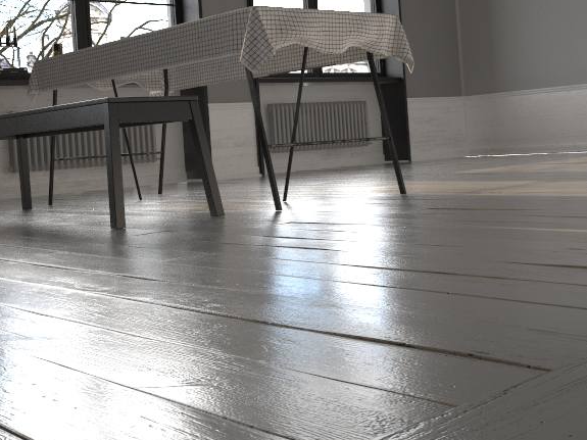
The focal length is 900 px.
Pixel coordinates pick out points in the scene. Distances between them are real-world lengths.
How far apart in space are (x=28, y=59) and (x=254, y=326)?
39.5 metres

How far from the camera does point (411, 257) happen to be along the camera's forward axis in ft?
6.27

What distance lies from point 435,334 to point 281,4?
48.3 m

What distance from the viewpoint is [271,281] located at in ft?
5.63

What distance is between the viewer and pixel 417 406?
0.88 m

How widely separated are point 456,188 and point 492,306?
2.79m

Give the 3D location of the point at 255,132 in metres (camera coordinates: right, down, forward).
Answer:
(-0.30, -0.71, 7.24)

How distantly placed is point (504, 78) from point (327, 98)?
179cm

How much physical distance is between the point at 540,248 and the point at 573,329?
0.78 metres

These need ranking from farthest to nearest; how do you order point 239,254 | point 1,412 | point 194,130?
1. point 194,130
2. point 239,254
3. point 1,412

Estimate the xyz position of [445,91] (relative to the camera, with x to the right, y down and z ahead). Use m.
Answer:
(1.49, -1.26, 8.82)

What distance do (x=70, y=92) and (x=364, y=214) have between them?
4.00 m

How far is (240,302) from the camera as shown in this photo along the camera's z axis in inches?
59.1

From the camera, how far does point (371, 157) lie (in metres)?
8.53

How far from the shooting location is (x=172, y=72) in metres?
5.20

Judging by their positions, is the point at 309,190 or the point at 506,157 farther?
the point at 506,157

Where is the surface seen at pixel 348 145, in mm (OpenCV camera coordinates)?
(501, -681, 8223)

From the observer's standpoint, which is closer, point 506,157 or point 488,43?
point 506,157

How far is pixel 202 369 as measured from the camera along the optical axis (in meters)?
1.07

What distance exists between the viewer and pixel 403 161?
8.48m

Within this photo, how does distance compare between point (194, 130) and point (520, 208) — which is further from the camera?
point (194, 130)

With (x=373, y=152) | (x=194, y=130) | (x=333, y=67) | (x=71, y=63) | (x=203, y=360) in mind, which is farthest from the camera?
(x=333, y=67)

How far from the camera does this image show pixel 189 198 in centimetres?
471
